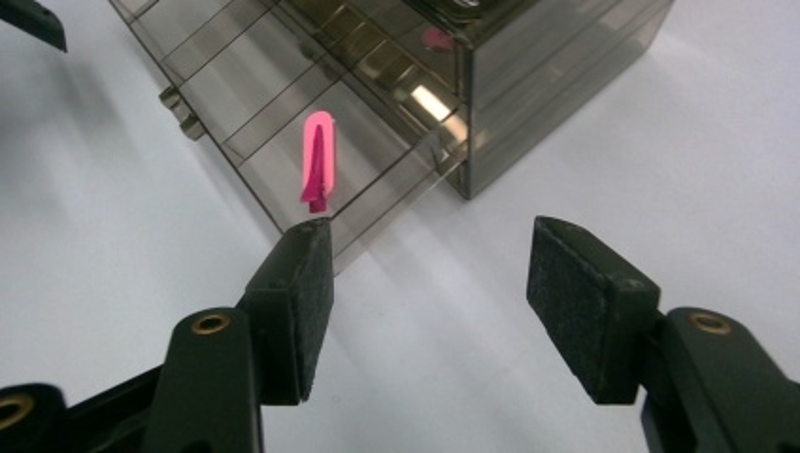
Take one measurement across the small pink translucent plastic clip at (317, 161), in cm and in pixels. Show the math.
Actual size ≈ 1.3 cm
Opposite edges: (304, 161), (334, 163)
Size in pixels = √((334 − 304)² + (163 − 161)²) = 30 px
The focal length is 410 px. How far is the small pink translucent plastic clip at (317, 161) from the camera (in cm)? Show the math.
Depth = focal length × actual size / size in pixels = 410 × 1.3 / 30 = 17.8 cm
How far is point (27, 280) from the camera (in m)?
0.23
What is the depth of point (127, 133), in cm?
26.5
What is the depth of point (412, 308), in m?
0.19
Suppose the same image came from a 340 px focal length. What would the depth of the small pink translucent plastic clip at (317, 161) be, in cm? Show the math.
Depth = focal length × actual size / size in pixels = 340 × 1.3 / 30 = 14.7 cm
